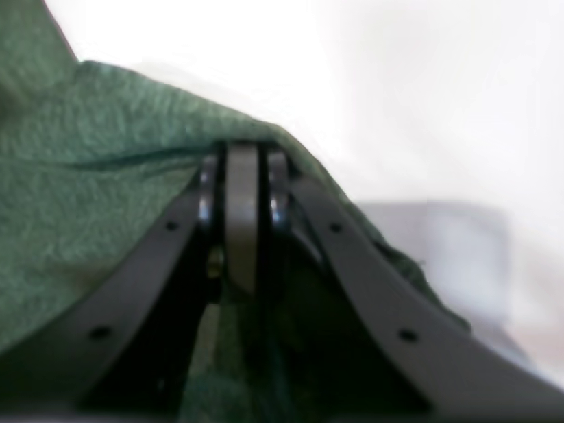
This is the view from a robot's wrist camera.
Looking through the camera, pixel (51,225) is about 5 inches away.
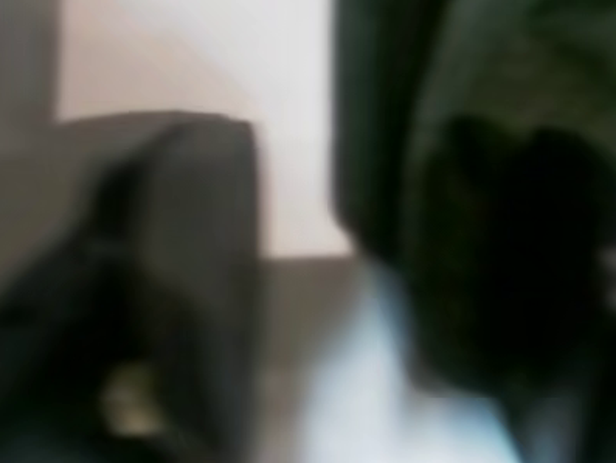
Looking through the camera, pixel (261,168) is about 4 inches away.
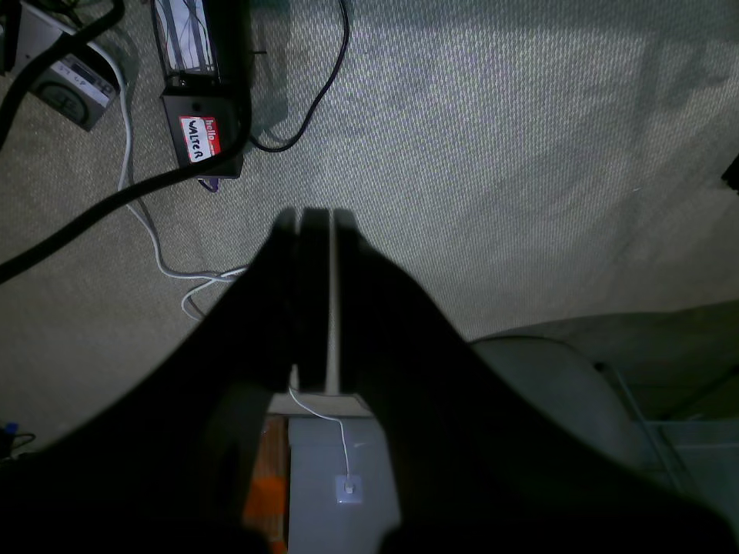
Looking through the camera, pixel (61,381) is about 45 inches away.
